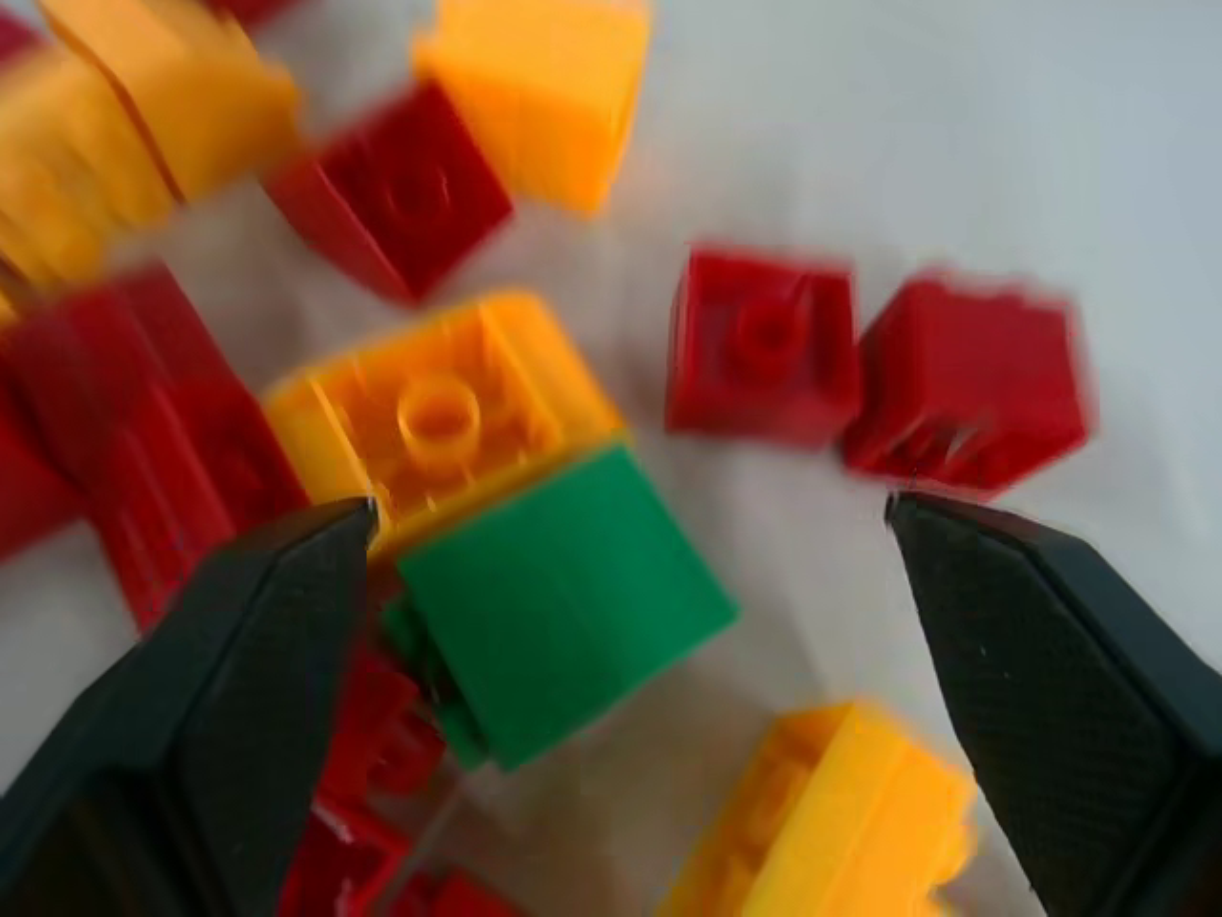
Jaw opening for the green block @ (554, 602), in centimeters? 3.8 cm
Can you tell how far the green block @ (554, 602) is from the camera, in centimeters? 10.5 cm
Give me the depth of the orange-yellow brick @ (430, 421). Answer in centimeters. 12.1 cm
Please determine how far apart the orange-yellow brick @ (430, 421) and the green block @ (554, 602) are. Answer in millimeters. 37 mm
